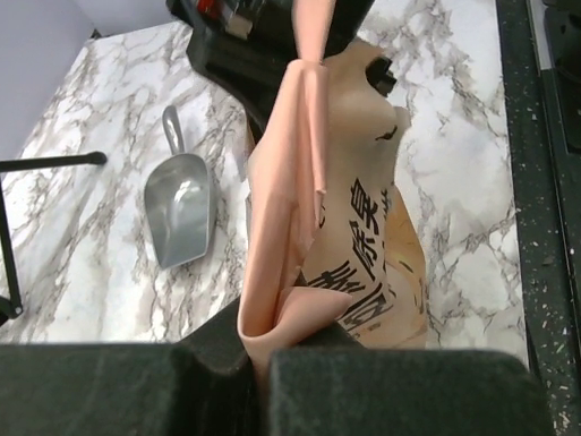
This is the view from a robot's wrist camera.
pixel (315, 359) depth = 0.034 meters
pixel (233, 77) → pixel (458, 8) length = 0.474 meters
pixel (536, 338) depth value = 0.328 meters
greater camera distance (pixel (452, 300), pixel (458, 8)) = Pixel (458, 8)
viewer distance to pixel (34, 114) = 0.748 meters
farther from viewpoint pixel (233, 77) vs pixel (475, 99) = Pixel (475, 99)
range pixel (475, 99) to pixel (536, 338) = 0.248 meters
